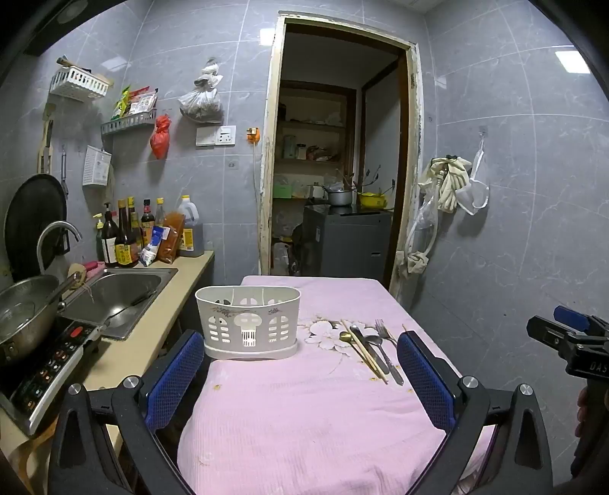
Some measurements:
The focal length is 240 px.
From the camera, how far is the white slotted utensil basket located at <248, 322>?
37.8 cm.

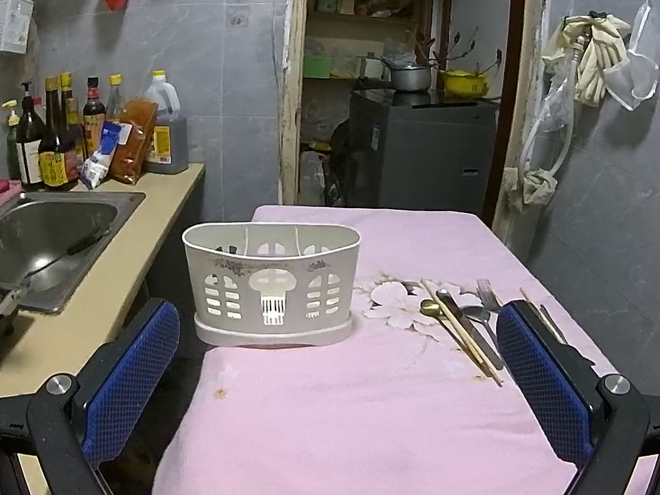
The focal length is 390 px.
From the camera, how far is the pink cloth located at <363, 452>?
27.9 cm.

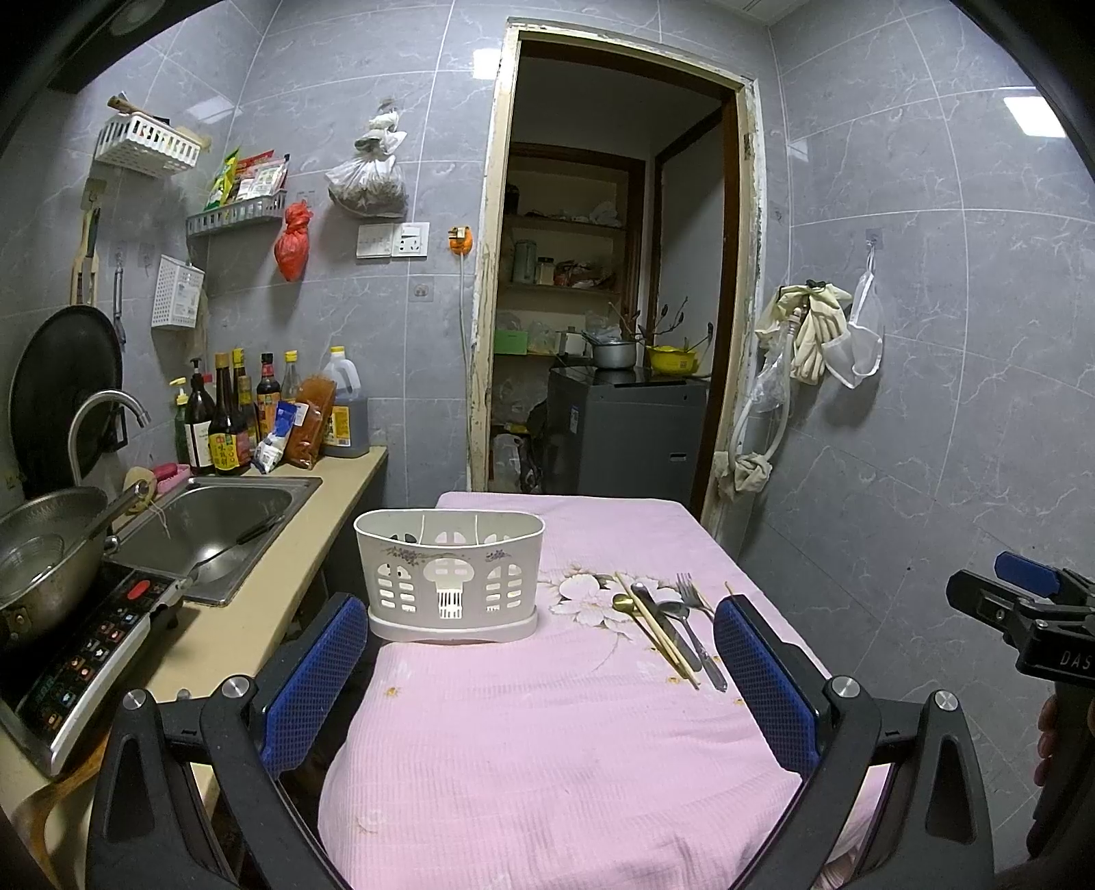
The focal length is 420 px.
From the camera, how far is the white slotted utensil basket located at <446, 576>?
37.8 cm.

